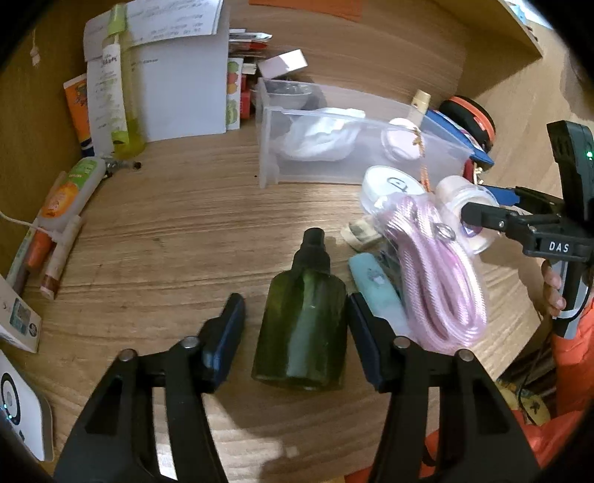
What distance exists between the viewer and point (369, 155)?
20.1cm

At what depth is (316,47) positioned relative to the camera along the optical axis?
11.96 inches

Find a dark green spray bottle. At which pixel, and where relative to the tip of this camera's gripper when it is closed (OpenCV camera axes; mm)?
(303,327), offset (3, -1, -45)

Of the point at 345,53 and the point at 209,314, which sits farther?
the point at 345,53

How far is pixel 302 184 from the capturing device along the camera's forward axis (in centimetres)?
21.9

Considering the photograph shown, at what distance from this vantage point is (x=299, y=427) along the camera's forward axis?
0.286 ft

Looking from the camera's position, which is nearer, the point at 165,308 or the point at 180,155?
the point at 165,308

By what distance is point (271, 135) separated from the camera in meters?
0.167

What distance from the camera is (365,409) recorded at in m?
0.095

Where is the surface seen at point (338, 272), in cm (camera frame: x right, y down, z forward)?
(2.8, 2.1, 15.5)

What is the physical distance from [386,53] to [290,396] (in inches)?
21.49

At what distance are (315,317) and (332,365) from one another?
0.069 feet

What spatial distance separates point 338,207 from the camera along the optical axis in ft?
0.666

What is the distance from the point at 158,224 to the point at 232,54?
0.237 metres

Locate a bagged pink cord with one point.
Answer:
(442,275)

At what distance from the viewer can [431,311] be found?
11.2cm

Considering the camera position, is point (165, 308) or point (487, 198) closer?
point (165, 308)

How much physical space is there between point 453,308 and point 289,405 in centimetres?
10.7

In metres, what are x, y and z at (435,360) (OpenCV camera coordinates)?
(0.051, 0.044, 0.065)
